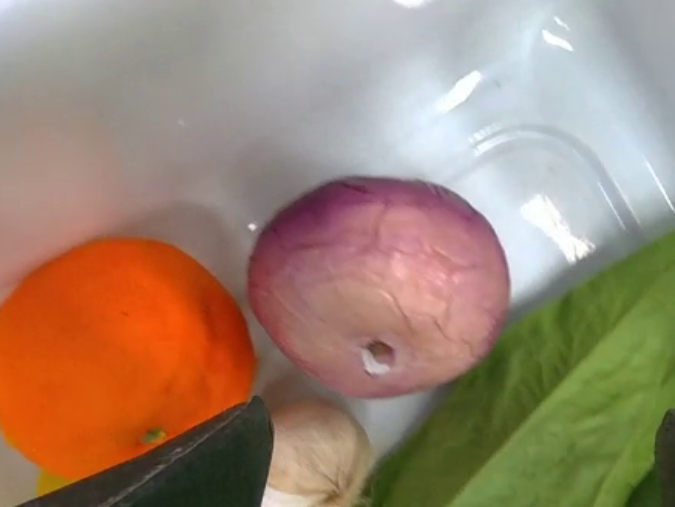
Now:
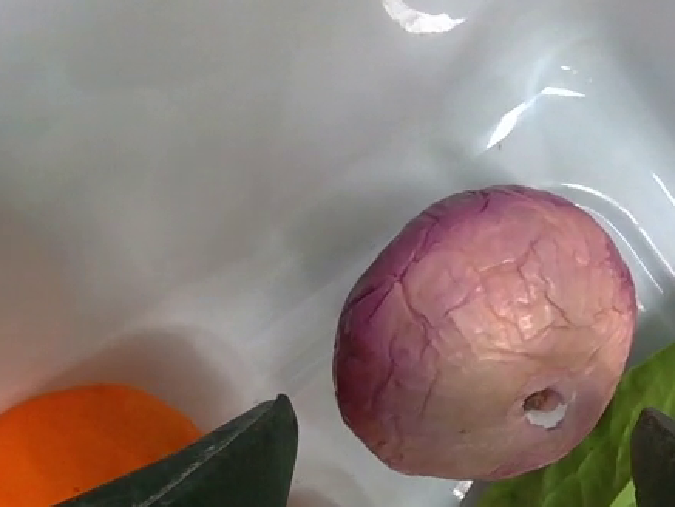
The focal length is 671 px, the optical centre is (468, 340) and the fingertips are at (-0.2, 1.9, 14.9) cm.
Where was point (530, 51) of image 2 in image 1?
[529, 6]
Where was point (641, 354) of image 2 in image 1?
[598, 266]
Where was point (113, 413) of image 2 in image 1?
[156, 262]
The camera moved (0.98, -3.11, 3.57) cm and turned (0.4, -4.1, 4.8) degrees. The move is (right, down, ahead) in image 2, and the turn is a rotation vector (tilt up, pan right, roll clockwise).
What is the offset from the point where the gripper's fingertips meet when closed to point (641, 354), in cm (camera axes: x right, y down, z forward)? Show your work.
Same point in image 1: (598, 266)
Lens distortion: small
With the camera's turn undone = (598, 266) rotated by (-0.4, 4.1, -4.8) degrees = (642, 257)
Parallax in y = 257 − 354 = -97 px
Pixels from centre = 257 − 340 = -83 px
Depth = (focal length × move down − pixels from centre × move ahead) / parallax = (671 × (-3.11) − (-83) × 3.57) / (-97) = (-2086.81 − (-296.31)) / (-97) = -1790.5 / (-97) = 18.5 cm
Right of the camera = (x − centre x) × depth / focal length = (641 − 468) × 18.5 / 671 = 4.8 cm
Down from the camera = (y − centre y) × depth / focal length = (354 − 340) × 18.5 / 671 = 0.4 cm
Offset = (right, down, depth) − fingertips = (4.8, 0.4, 18.5) − (-0.2, 1.9, 14.9) = (5.0, -1.5, 3.6) cm
Would the fingertips close on that exact spot? no
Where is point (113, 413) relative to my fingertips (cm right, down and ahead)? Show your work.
Same point in image 1: (156, 262)
Lens distortion: small
With the camera's turn undone = (156, 262) rotated by (-0.4, 4.1, -4.8) degrees = (208, 293)
Parallax in y = 293 − 413 = -120 px
Pixels from centre = 293 − 340 = -47 px
Depth = (focal length × move down − pixels from centre × move ahead) / parallax = (671 × (-3.11) − (-47) × 3.57) / (-120) = (-2086.81 − (-167.79)) / (-120) = -1919.02 / (-120) = 16.0 cm
Right of the camera = (x − centre x) × depth / focal length = (113 − 468) × 16.0 / 671 = -8.5 cm
Down from the camera = (y − centre y) × depth / focal length = (413 − 340) × 16.0 / 671 = 1.7 cm
Offset = (right, down, depth) − fingertips = (-8.5, 1.7, 16.0) − (-0.2, 1.9, 14.9) = (-8.3, -0.2, 1.1) cm
Would the fingertips close on that exact spot? no
